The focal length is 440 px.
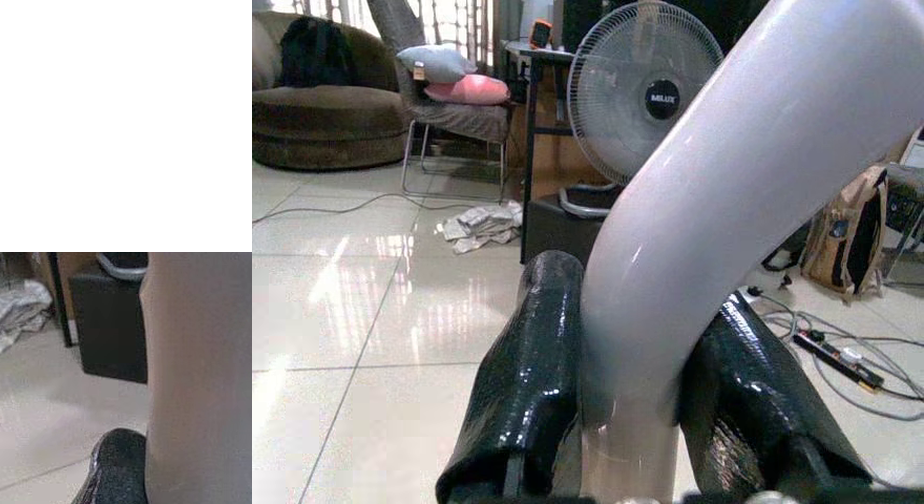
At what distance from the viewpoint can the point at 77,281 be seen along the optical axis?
3.481 ft

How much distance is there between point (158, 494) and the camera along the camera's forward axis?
6.5 centimetres

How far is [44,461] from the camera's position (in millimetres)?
980

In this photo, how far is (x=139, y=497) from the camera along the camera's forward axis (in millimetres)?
67

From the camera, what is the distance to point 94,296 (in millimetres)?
1059

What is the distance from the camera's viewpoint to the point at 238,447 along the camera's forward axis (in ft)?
0.188
